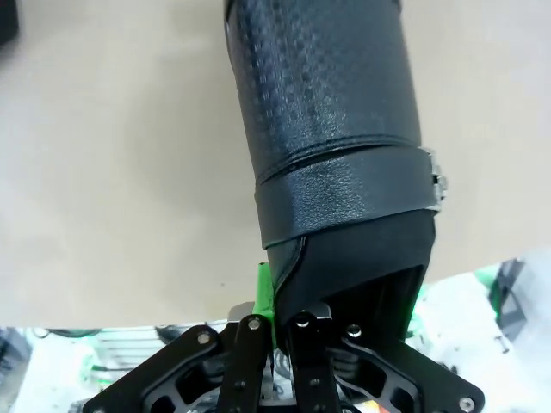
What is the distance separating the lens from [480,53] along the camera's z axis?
184 millimetres

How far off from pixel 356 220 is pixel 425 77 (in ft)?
0.56

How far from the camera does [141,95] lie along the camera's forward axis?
188 millimetres

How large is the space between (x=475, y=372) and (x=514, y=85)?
0.41m

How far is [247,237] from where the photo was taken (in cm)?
25.5

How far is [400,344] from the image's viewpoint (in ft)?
0.29

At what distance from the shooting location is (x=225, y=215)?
0.796ft

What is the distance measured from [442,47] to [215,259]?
250 millimetres

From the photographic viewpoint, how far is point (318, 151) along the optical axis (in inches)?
3.55

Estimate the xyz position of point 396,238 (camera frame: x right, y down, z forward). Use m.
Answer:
(0.036, 0.007, 0.089)

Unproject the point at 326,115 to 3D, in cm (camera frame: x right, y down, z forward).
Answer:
(1.5, -2.9, 9.0)

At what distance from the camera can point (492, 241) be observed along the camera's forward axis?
286 mm

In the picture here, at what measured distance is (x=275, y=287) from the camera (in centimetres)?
10.9

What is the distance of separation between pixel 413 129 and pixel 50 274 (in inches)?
13.39

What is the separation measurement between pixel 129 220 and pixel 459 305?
1.691 ft

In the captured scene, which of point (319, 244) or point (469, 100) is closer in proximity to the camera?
point (319, 244)

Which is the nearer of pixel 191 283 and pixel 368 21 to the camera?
pixel 368 21

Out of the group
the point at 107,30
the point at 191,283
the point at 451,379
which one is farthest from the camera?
the point at 191,283

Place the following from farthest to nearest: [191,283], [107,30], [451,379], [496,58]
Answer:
1. [191,283]
2. [496,58]
3. [107,30]
4. [451,379]

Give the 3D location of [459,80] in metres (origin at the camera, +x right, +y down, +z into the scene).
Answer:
(0.140, -0.103, 0.196)

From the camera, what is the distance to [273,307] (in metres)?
0.11

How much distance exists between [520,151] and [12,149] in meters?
0.46

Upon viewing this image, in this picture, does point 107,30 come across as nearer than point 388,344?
No
